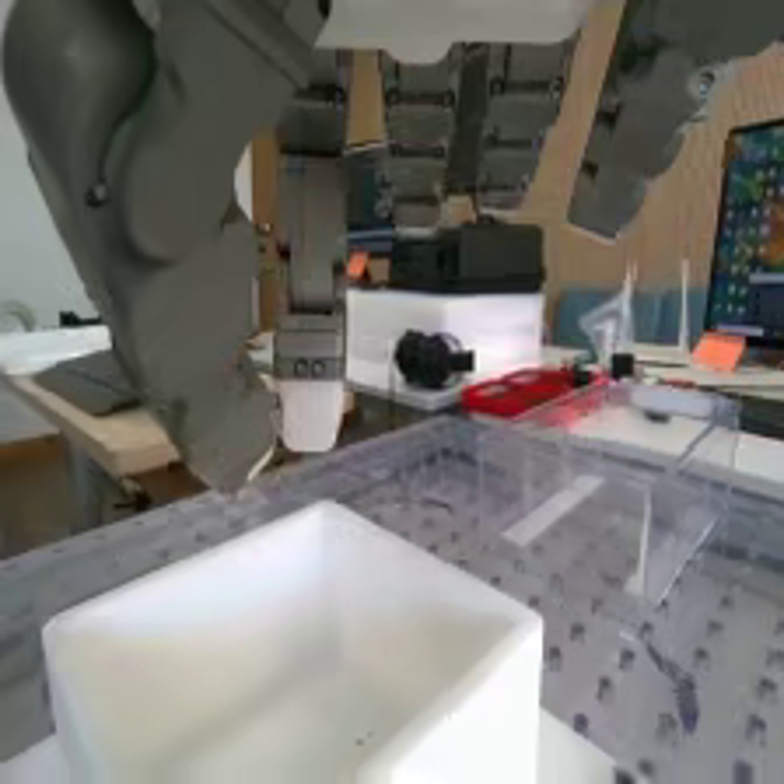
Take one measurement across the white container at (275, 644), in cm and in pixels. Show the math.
Actual size ≈ 14.0 cm
Edges: (47, 644), (540, 644)
Size in pixels = 540 - 47 = 493 px
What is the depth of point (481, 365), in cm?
126.2
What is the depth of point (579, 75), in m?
2.831
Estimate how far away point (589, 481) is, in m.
0.251
